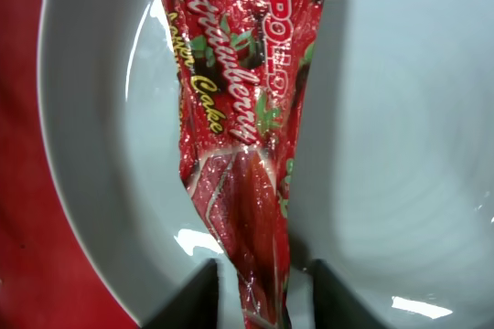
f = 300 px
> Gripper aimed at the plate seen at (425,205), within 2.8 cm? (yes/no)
No
